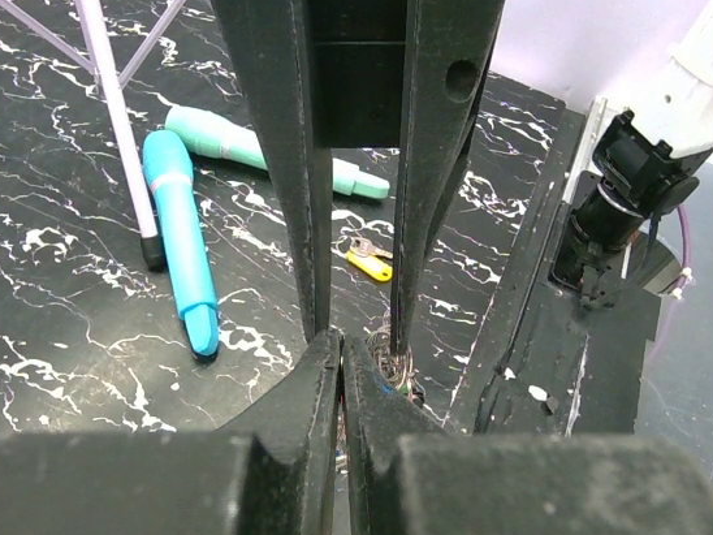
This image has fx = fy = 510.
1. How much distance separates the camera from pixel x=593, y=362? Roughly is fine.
47cm.
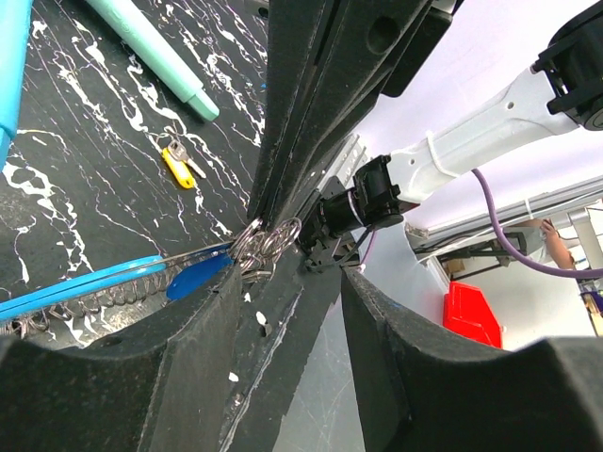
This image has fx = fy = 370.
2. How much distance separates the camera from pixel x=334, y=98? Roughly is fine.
11cm.
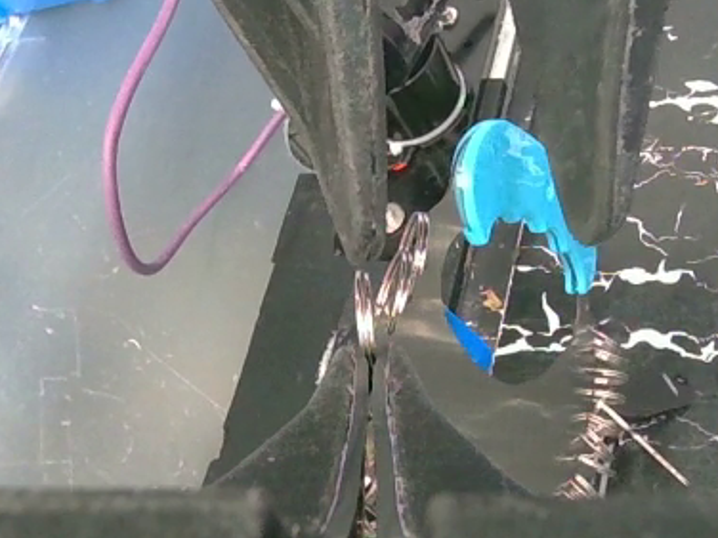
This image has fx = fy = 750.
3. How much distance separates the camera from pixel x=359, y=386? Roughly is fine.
12cm.
